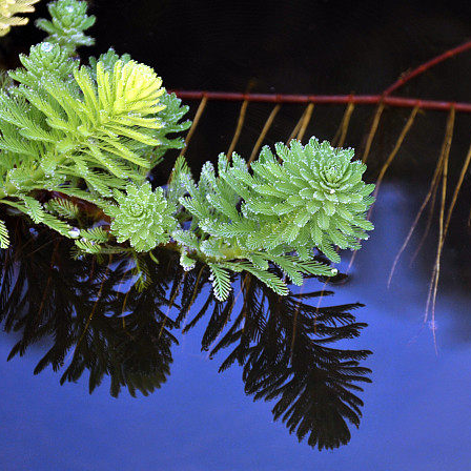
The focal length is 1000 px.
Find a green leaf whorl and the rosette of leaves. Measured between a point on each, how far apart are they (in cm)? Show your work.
Green leaf whorl: at (313, 195), depth ≈ 42.2 cm
Rosette of leaves: at (272, 212), depth ≈ 43.9 cm
Gap in the image plane ≈ 1.9 cm
Depth gap = 43.9 - 42.2 = 1.7 cm
Total distance = √(gap in the image plane² + depth gap²) = √(1.9² + 1.7²) = 2.5 cm
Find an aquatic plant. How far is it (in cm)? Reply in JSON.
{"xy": [67, 23], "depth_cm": 51.1}
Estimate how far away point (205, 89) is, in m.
0.547
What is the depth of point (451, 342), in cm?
46.7
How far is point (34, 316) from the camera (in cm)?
45.9
